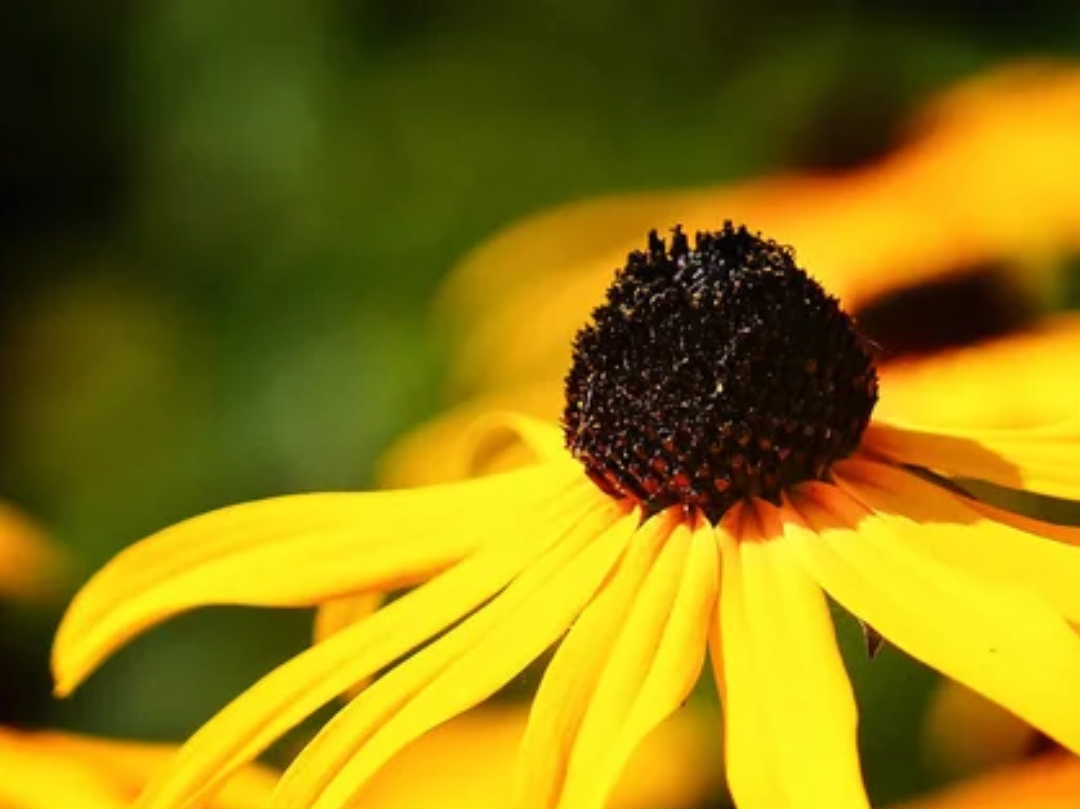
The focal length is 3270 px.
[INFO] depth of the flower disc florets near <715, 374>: 16.0 cm
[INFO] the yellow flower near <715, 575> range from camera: 15.2 cm
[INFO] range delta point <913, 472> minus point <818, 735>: 2.3 cm
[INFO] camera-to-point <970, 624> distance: 14.5 cm
